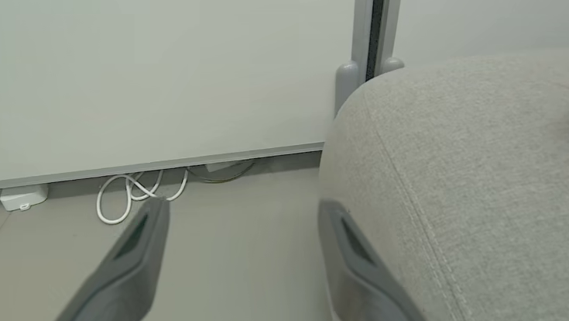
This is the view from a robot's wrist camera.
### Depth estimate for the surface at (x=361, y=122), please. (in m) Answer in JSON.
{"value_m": 0.375}

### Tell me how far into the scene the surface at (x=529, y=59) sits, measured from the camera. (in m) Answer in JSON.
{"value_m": 0.394}

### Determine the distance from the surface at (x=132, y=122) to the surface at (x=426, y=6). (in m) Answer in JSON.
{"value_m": 0.549}

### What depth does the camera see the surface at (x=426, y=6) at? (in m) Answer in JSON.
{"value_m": 0.655}

